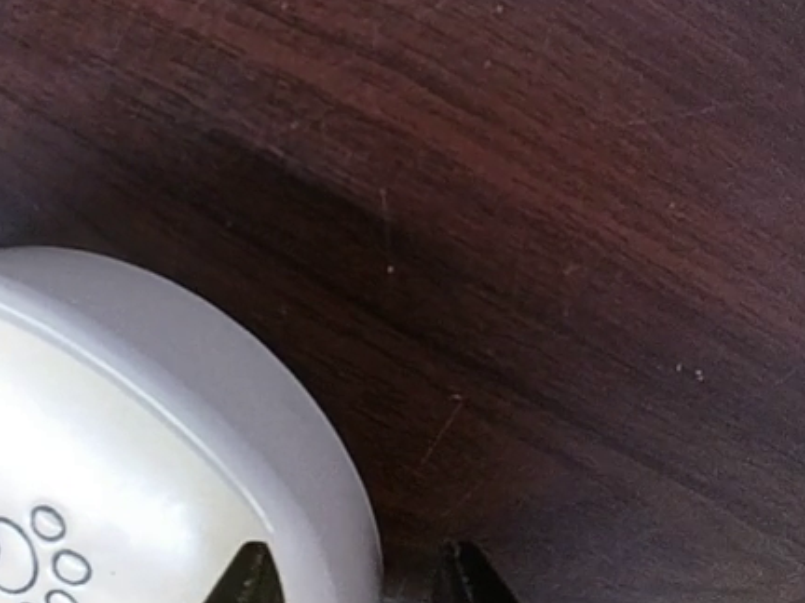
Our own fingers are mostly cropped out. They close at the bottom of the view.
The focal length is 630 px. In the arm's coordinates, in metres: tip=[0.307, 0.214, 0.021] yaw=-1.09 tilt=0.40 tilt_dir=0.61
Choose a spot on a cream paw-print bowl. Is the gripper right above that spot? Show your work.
Cream paw-print bowl: pixel (60, 442)
Going straight down, the gripper lands at: (358, 575)
Gap right in the image ≈ -0.050 m
Gap up in the image ≈ 0.021 m
Image right, in the arm's axes = (cos(yaw), sin(yaw)) = (cos(-1.09), sin(-1.09)) = (0.462, -0.887)
Image up, in the arm's axes = (-sin(yaw), cos(yaw)) = (0.887, 0.462)
Move = gap right × image right + gap up × image up = -0.050 × (0.462, -0.887) + 0.021 × (0.887, 0.462) = (-0.004, 0.054) m
Goal = tip + move = (0.307, 0.214) + (-0.004, 0.054) = (0.303, 0.268) m
Length of the move = √((-0.004)² + 0.054²) = 0.054 m
Lined up (within 0.02 m)? 0.054 ≥ 0.02, so no
